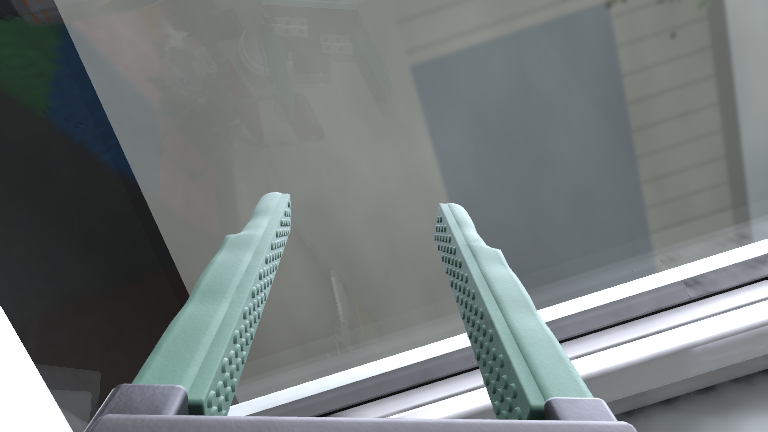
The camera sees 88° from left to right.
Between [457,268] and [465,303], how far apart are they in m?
0.016

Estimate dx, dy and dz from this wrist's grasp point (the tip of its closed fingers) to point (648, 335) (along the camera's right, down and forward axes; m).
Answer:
(0.241, 0.105, 0.182)

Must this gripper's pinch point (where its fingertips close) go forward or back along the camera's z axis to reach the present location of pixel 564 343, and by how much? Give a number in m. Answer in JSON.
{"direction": "forward", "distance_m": 0.195}

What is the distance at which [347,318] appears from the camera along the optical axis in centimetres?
217.3

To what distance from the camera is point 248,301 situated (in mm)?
101

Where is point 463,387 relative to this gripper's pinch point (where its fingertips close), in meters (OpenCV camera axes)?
(0.079, 0.153, 0.188)

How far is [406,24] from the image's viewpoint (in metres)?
1.874

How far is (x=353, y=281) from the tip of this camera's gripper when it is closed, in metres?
1.999

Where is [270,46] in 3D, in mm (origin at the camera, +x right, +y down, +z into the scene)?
(-533, -795, 1869)

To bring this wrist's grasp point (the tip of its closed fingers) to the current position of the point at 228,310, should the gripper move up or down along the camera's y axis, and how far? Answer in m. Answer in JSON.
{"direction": "down", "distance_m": 0.022}

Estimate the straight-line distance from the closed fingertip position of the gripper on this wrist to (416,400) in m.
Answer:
0.255

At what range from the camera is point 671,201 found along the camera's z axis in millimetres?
2111

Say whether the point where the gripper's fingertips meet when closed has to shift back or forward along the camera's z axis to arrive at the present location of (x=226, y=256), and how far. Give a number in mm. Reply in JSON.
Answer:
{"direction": "back", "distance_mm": 54}

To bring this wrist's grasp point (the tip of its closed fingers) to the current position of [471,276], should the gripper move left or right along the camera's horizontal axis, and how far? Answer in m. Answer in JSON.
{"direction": "right", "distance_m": 0.034}

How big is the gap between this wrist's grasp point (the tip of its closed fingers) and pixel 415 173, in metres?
1.875

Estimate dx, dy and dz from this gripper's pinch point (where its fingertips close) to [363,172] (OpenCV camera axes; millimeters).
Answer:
(-95, -220, 1843)

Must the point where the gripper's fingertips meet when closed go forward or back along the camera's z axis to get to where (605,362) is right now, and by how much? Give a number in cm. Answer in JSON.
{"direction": "forward", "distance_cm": 17.3}

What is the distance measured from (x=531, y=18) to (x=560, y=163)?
716mm

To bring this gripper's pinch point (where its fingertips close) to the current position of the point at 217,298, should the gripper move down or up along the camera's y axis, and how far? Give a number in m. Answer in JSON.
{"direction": "down", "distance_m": 0.020}

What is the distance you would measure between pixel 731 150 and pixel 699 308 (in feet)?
7.643
